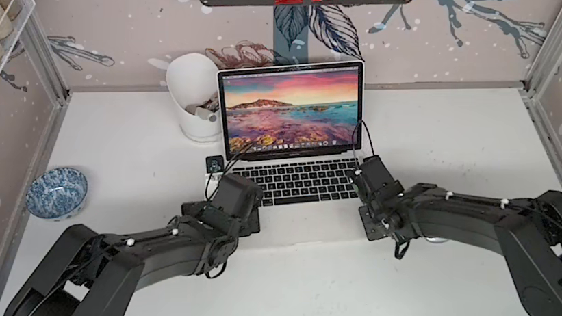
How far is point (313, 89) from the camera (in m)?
1.033
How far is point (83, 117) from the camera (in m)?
1.199
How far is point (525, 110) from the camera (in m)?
1.201
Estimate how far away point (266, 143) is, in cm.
108.2
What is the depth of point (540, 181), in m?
1.070
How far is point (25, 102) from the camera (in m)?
1.141
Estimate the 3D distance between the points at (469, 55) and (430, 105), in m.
0.174
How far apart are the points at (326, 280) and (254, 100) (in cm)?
38.4
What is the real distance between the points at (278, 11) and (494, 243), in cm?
74.1
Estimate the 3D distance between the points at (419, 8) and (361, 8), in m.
0.131
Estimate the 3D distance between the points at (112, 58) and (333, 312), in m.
0.785
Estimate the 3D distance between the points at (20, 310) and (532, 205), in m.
0.550
